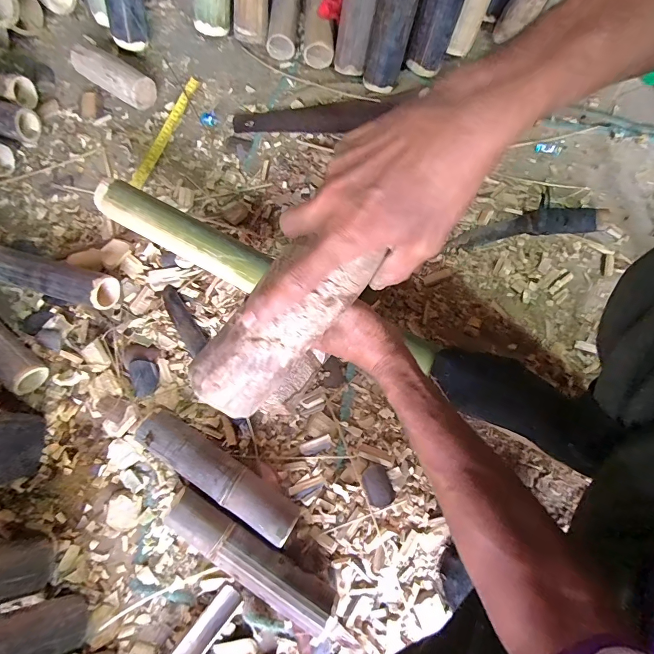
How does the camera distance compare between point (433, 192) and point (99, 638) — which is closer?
point (433, 192)

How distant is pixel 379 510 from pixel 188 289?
0.460m

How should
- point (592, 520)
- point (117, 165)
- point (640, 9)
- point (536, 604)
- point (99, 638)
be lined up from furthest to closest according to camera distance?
point (117, 165), point (99, 638), point (592, 520), point (536, 604), point (640, 9)

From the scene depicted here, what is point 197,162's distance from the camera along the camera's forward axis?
68.6cm

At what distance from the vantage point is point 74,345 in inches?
23.81

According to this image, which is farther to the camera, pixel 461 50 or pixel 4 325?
pixel 461 50

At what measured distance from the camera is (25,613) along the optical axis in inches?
17.86

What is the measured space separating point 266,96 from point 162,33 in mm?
257

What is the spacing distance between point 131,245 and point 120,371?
217 millimetres

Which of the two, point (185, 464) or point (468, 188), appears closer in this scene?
point (468, 188)

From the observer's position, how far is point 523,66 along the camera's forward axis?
0.630 feet

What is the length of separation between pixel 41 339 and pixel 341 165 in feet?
1.999

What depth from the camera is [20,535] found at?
54.8cm

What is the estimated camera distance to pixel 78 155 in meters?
0.687

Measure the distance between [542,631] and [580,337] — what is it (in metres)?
0.487

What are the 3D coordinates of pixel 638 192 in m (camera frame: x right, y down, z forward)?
(0.556, -0.240, 0.657)

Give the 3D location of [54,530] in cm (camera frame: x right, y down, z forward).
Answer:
(-40.4, 30.1, 54.5)

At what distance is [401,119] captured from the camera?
216 mm

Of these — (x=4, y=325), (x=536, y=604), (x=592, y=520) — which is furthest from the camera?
(x=4, y=325)

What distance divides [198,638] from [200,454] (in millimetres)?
243

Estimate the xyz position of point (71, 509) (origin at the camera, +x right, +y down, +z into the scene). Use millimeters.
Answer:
(-385, 275, 555)

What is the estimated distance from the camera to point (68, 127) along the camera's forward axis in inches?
27.38

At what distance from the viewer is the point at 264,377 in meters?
0.282
